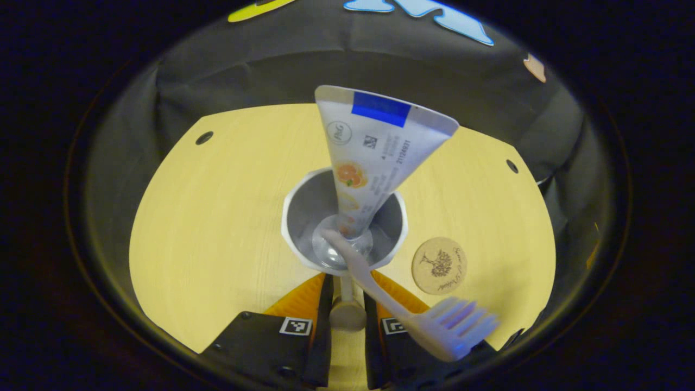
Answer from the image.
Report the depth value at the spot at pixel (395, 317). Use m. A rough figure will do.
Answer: Approximately 0.08 meters.
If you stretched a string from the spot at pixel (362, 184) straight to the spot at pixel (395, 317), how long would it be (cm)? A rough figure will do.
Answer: Somewhere around 9 centimeters.
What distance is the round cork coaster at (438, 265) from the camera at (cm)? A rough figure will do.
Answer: That's 20 centimeters.
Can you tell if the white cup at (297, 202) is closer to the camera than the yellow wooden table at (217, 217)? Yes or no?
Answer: Yes.
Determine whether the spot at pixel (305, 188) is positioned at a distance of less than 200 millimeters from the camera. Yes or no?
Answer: Yes.
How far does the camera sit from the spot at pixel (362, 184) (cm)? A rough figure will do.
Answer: Around 9 centimeters.
